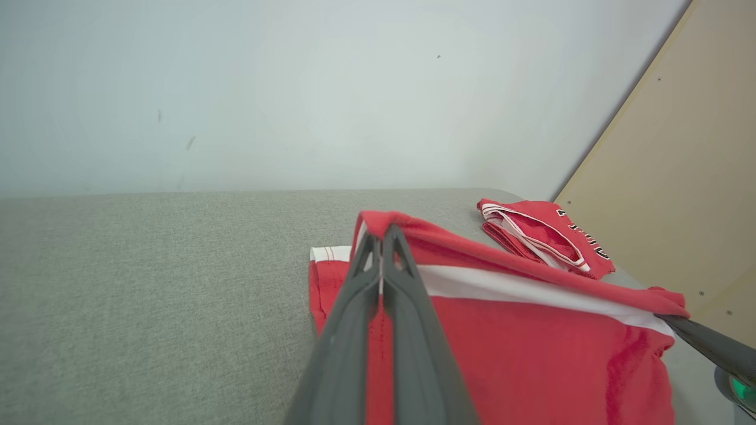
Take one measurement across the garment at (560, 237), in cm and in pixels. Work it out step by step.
Physical size ≈ 20.5 cm
Endpoints: (479, 209), (605, 253)
Apparent size = sqrt((605 - 479)^2 + (253 - 209)^2) = 133 px
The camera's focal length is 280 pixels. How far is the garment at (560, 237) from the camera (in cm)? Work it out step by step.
Depth = focal length * physical size / apparent size = 280 * 20.5 / 133 = 43.2 cm
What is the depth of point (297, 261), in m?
0.249
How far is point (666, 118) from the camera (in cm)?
83.7
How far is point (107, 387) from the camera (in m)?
0.137
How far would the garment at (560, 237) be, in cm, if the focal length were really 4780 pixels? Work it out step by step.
Depth = focal length * physical size / apparent size = 4780 * 20.5 / 133 = 736.8 cm
